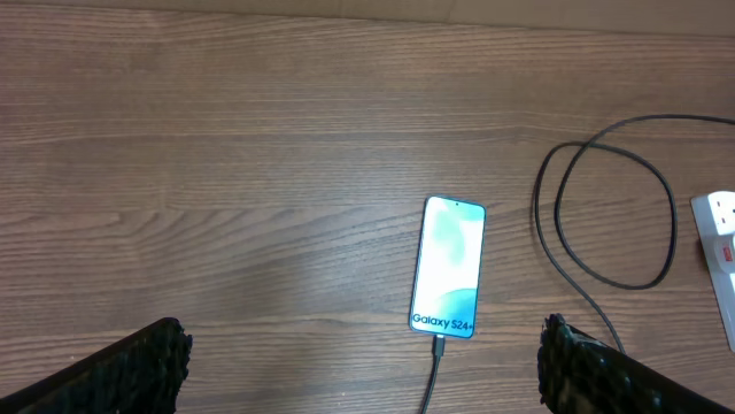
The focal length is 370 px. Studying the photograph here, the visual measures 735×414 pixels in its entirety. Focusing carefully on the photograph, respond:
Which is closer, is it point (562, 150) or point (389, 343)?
point (389, 343)

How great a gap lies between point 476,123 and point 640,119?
0.25 metres

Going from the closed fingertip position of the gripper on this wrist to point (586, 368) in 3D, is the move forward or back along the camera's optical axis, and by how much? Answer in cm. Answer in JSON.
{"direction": "back", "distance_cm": 1.8}

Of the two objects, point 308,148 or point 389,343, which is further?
point 308,148

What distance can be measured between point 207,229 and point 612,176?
20.54 inches

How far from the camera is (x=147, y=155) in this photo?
1.378 feet

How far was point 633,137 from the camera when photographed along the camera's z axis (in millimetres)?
520

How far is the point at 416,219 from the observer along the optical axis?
450mm

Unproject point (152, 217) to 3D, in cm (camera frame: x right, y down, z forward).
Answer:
(-23.7, 1.1, 40.7)

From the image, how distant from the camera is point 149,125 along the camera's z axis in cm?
42.7

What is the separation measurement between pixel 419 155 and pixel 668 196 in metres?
0.35

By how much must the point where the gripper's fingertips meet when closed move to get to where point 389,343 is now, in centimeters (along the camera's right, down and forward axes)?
(2.5, 11.7, 32.0)

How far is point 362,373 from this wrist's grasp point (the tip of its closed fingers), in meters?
0.34

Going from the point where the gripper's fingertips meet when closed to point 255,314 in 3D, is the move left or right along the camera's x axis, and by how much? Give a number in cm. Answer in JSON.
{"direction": "left", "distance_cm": 12.1}

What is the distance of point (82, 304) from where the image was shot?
379mm

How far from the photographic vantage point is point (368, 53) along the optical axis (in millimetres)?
488

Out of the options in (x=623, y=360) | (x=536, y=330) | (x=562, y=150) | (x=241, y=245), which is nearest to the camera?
(x=623, y=360)

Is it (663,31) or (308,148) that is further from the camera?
(663,31)

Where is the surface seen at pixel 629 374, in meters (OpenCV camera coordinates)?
(0.047, 0.030, 0.066)

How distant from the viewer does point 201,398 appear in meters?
0.38

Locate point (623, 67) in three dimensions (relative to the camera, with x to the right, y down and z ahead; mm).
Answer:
(375, -207, 545)

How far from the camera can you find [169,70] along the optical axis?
1.458 ft

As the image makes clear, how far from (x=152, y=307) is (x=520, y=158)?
0.47 m

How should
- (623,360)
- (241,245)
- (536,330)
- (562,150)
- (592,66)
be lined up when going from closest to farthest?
(623,360), (241,245), (536,330), (562,150), (592,66)

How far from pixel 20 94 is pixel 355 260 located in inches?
16.49

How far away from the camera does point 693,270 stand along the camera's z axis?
490mm

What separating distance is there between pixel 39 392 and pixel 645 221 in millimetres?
608
